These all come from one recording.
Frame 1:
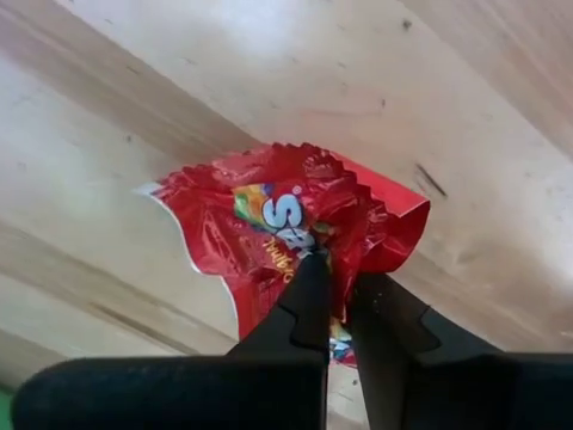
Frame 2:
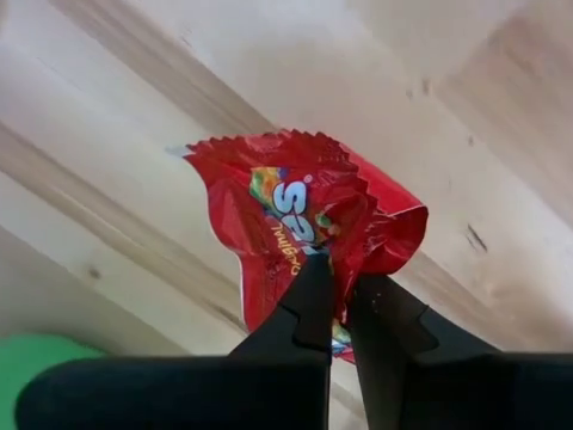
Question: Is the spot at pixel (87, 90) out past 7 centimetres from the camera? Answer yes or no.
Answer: Yes

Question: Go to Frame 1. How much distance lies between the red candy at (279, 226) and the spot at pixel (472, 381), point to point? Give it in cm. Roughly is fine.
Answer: 7

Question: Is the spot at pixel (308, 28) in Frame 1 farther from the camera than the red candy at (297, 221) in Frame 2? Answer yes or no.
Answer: No

